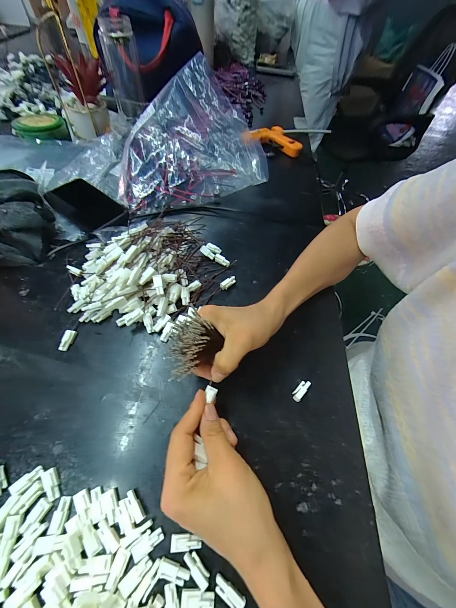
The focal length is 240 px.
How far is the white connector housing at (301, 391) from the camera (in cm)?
27.6
